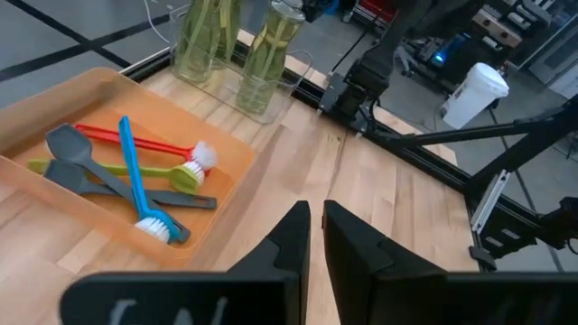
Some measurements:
How far does the hand need to go straight ahead to be even with the brushes near (135, 176)? Give it in centimetres. -> approximately 23.5 centimetres
How far does the hand need to go straight ahead to be even with the orange tray near (135, 238)? Give it in centimetres. -> approximately 16.5 centimetres
what's the in-plane offset to the orange tray near (135, 238) from the tool tip's line
Give it in centimetres. -> left 17.5 centimetres, down 12.3 centimetres
lateral offset of the brushes near (135, 176) from the gripper fingers? Give it in centimetres. -> left 20.3 centimetres
